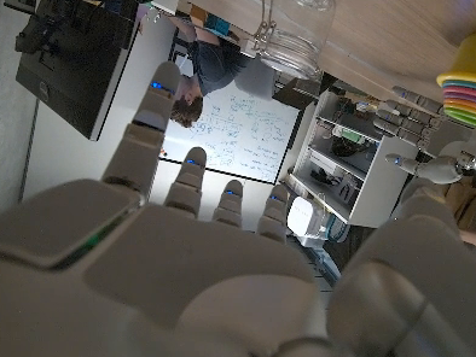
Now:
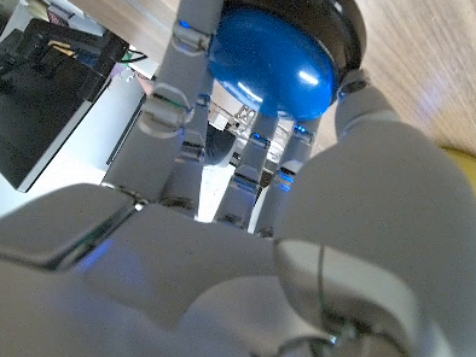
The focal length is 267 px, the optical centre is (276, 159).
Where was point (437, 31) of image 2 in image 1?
out of view
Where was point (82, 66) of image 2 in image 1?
[111, 14]
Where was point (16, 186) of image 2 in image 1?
[88, 137]
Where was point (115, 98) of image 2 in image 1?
[148, 41]
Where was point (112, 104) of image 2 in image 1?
[147, 47]
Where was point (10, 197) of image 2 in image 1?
[88, 148]
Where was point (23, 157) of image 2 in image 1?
[87, 110]
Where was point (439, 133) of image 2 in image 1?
out of view
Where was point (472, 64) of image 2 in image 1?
out of view
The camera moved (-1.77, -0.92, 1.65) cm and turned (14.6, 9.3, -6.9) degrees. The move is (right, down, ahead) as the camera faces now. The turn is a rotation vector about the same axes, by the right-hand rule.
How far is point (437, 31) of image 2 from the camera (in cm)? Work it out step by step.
Match in image 1: out of view, so can't triangulate
Depth ≈ 16.5 cm
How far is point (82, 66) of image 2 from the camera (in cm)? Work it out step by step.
Match in image 1: (111, 14)
Lens distortion: small, but non-square pixels can throw off triangulation
Depth ≈ 82.4 cm
